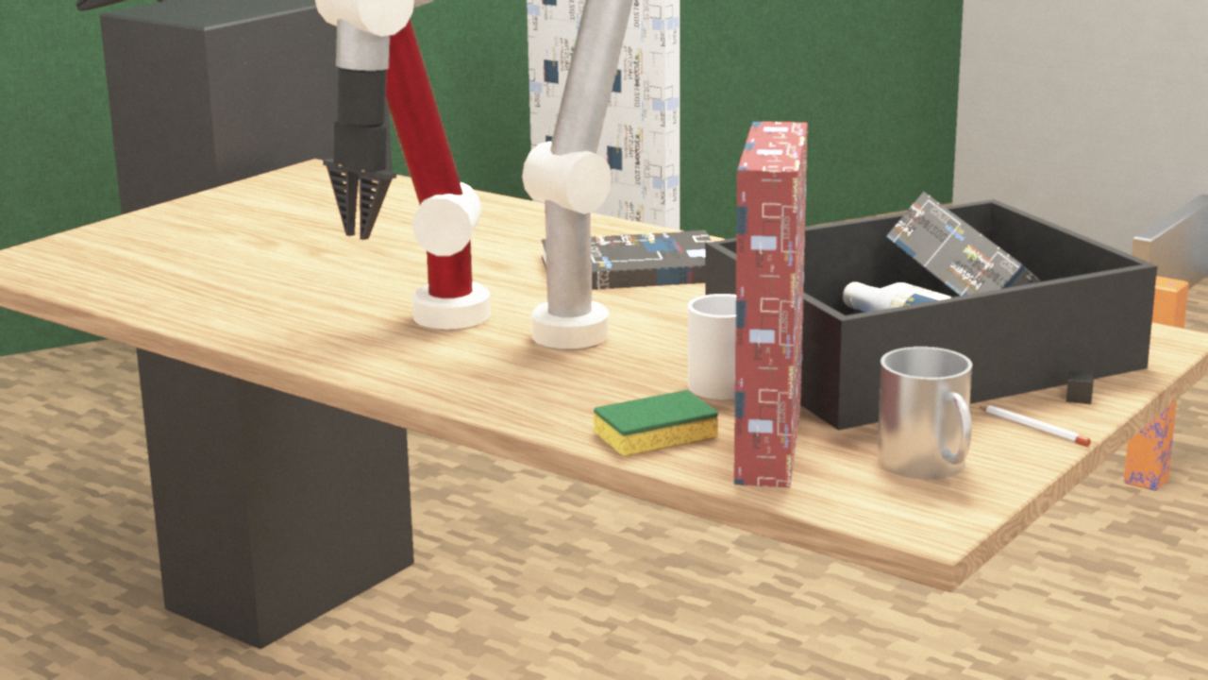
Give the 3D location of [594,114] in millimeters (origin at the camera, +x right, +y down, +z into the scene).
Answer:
(-11, -253, 2037)

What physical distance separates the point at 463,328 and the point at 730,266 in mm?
345

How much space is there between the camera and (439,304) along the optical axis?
2.153 metres

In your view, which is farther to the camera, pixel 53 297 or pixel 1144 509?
pixel 1144 509

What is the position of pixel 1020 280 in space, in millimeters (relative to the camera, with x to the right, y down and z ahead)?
(458, -66, 1988)

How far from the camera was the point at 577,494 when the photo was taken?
3741mm

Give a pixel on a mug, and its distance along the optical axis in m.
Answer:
(712, 347), 1.930 m

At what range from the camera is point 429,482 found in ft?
12.494

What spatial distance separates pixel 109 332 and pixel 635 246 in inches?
26.81

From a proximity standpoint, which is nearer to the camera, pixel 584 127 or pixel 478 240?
pixel 584 127

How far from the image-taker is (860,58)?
5424mm

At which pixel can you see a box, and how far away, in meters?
(956,250), 2.050 meters

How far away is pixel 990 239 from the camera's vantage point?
2233 mm

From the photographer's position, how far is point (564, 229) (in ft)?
6.762

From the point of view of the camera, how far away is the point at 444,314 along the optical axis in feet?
7.065

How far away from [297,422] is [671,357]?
3.989ft

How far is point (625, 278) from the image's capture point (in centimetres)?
230.2

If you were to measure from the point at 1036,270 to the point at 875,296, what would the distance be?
0.225 m

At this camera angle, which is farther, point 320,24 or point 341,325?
point 320,24
